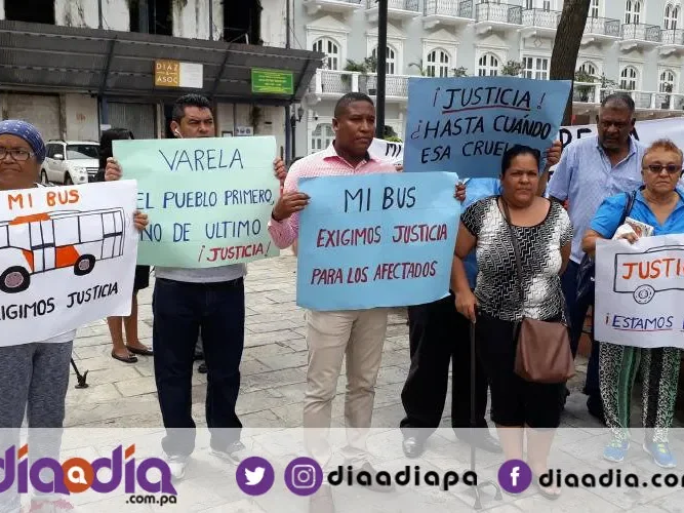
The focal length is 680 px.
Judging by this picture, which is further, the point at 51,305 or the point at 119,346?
the point at 119,346

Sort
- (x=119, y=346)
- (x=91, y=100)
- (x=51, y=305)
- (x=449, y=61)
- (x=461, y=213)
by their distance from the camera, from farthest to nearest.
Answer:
(x=449, y=61), (x=91, y=100), (x=119, y=346), (x=461, y=213), (x=51, y=305)

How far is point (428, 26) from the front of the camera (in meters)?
32.9

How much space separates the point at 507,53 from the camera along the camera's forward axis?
117 feet

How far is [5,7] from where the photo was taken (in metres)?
24.5

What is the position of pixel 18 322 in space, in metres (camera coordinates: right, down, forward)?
(-1.32, 0.27, 2.84)

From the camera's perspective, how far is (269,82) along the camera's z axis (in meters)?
26.8

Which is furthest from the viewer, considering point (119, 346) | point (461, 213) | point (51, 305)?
point (119, 346)

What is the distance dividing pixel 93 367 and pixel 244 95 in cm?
2305

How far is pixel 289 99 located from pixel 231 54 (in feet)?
11.0

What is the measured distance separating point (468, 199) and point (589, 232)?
686 mm

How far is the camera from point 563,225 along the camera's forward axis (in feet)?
11.0

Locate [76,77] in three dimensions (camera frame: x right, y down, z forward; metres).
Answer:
(-9.20, -6.21, 24.00)

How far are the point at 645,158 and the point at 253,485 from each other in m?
2.68

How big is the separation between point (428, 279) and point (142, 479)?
1.79m

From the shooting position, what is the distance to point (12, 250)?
2.85 meters

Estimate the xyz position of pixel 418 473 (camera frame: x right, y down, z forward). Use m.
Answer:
(0.41, 1.17, 3.65)

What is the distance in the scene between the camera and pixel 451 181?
3.39 m

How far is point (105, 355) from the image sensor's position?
226 inches

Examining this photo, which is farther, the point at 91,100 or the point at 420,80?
the point at 91,100

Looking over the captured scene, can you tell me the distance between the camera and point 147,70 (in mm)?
24937

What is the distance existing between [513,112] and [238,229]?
5.22 feet

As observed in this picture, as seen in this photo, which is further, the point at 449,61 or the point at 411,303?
the point at 449,61
